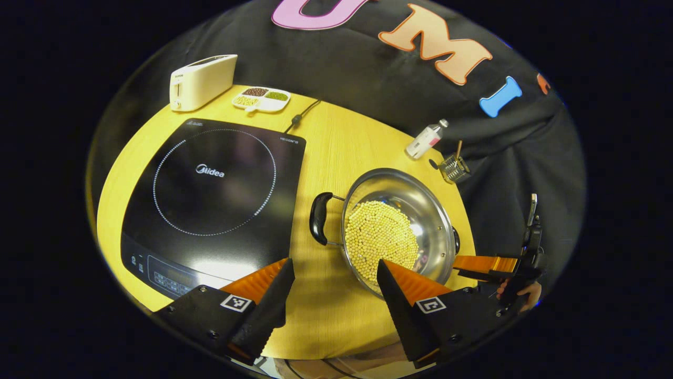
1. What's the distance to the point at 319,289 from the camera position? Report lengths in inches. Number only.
7.9
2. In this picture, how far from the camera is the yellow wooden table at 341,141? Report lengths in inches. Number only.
16.5
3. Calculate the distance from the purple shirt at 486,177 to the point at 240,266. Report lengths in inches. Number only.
Not in this picture
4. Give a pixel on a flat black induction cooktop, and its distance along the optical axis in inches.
210,194, 6.9 inches
